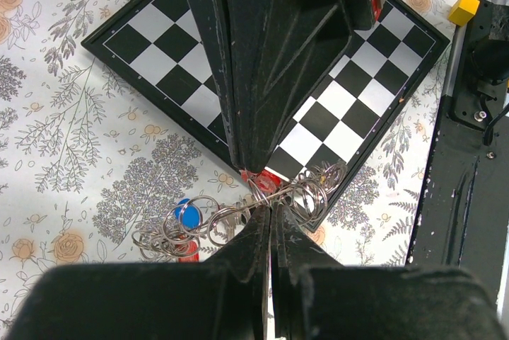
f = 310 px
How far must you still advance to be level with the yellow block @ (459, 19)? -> Roughly 14.2 inches.
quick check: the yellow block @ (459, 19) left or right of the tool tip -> Right.
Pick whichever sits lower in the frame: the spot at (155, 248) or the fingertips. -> The spot at (155, 248).
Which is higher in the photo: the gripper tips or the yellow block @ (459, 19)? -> The yellow block @ (459, 19).
